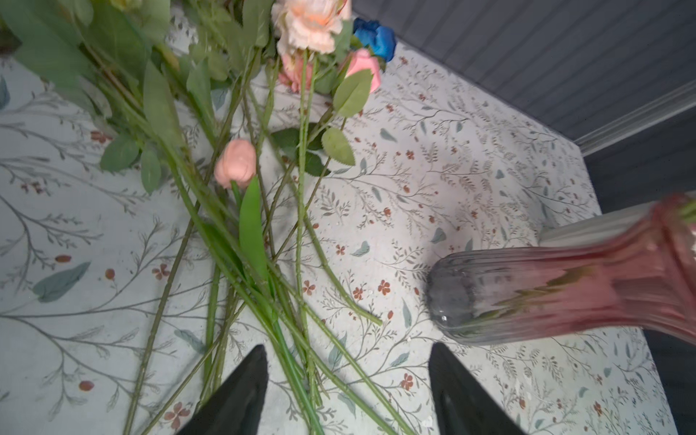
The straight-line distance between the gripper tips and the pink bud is 18.1 cm.
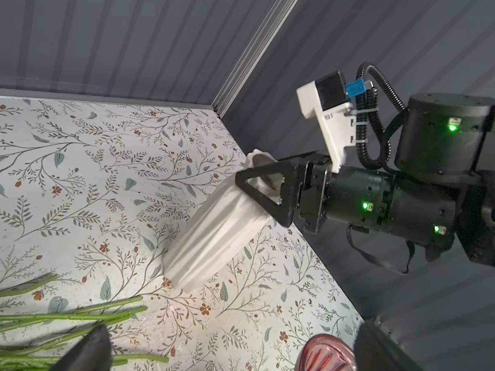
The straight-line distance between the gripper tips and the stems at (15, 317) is 33.3 cm.
